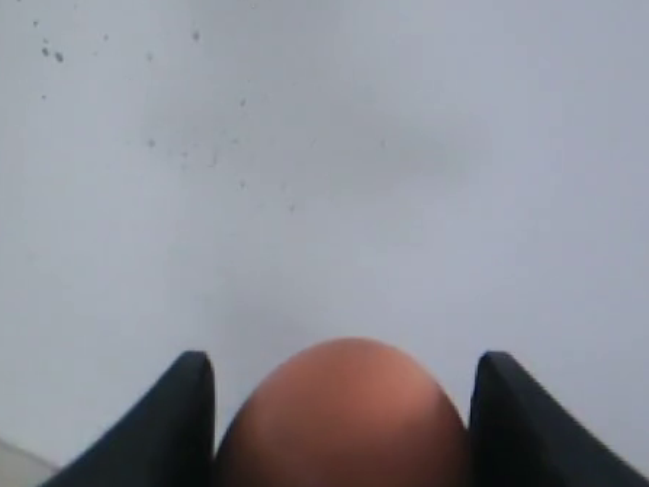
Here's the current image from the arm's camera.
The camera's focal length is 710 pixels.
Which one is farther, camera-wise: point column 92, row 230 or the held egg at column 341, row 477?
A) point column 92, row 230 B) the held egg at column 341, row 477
A

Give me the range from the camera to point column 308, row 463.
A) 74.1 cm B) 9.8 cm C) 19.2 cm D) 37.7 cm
B

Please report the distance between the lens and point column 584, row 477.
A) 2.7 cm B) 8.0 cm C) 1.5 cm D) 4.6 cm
B

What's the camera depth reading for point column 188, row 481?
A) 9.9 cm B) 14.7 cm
A

